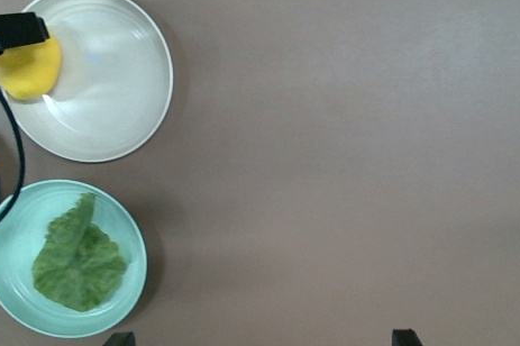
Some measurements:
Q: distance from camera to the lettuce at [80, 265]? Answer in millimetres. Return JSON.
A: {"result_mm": 526}
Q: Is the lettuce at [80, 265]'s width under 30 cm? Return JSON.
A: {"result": true}
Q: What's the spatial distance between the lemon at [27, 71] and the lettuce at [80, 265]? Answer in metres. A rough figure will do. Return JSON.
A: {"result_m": 0.23}
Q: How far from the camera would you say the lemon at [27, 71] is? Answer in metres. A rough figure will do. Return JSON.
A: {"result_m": 0.45}
